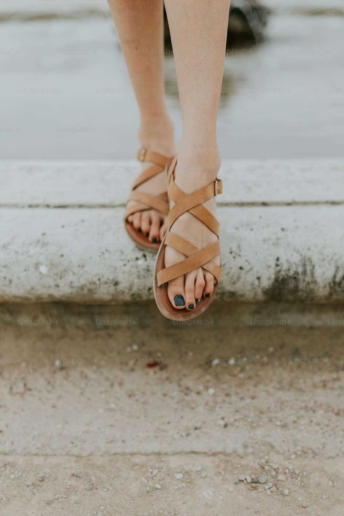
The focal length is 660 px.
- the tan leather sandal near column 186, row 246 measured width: 8 cm
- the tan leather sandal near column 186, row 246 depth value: 89 cm
